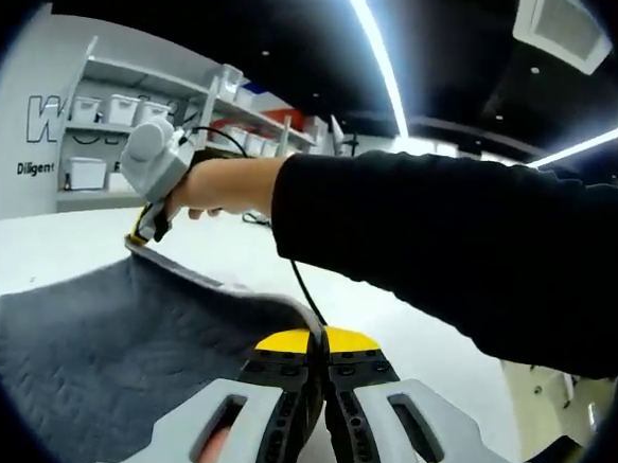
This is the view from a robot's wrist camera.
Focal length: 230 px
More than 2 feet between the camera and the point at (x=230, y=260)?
No
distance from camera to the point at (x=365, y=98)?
The camera is 11.5 feet from the point at (x=365, y=98).
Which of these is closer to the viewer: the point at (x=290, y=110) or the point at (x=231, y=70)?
The point at (x=231, y=70), it seems.
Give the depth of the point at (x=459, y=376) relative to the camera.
Depth: 0.6 feet.
